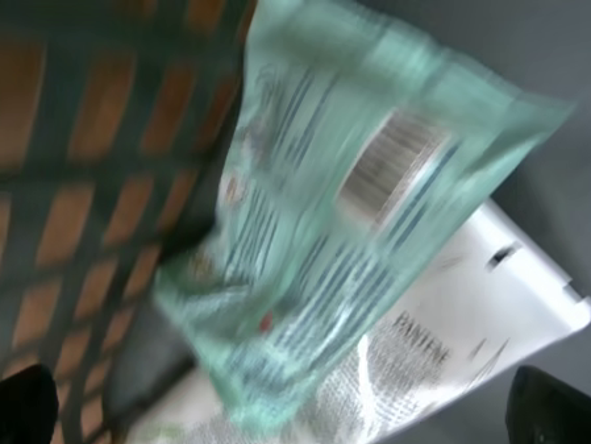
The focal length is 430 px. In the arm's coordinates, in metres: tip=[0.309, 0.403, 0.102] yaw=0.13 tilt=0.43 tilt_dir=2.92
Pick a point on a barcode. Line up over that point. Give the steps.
Barcode: pixel (411, 150)
Where the gripper would land: (314, 323)
Gap right in the picture: about 0.022 m
Gap up in the picture: about 0.050 m
Picture right, in the arm's axes = (cos(yaw), sin(yaw)) = (cos(0.13), sin(0.13)) = (0.992, 0.130)
Picture up, in the arm's axes = (-sin(yaw), cos(yaw)) = (-0.130, 0.992)
Move = gap right * picture right + gap up * picture up = 0.022 * (0.992, 0.130) + 0.050 * (-0.130, 0.992) = (0.015, 0.052) m
Goal = tip + move = (0.309, 0.403) + (0.015, 0.052) = (0.324, 0.455) m
Distance to move = sqrt(0.015^2 + 0.052^2) = 0.054 m
Lined up already (within 0.02 m)? 0.054 >= 0.02, so no
